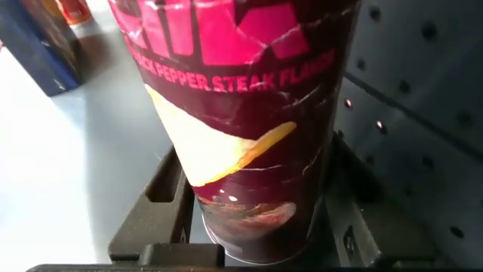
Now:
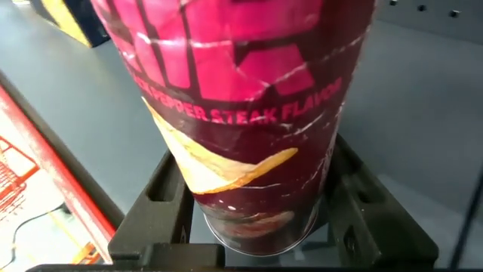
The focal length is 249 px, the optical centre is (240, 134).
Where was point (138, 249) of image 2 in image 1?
on the gripper
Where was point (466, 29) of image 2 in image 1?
out of view
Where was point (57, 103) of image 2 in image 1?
out of view
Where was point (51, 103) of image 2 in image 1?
out of view
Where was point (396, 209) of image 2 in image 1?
on the gripper
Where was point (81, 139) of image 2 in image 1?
out of view
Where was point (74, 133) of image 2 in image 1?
out of view
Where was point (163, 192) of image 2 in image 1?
on the gripper
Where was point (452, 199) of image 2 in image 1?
out of view
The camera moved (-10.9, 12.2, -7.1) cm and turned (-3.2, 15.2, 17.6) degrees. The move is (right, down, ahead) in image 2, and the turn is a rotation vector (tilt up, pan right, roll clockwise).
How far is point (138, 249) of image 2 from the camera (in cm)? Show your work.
Match in image 1: it moves with the camera, so can't triangulate
Depth ≈ 7.1 cm
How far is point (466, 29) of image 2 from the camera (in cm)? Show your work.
Match in image 1: out of view, so can't triangulate
Depth ≈ 21.7 cm
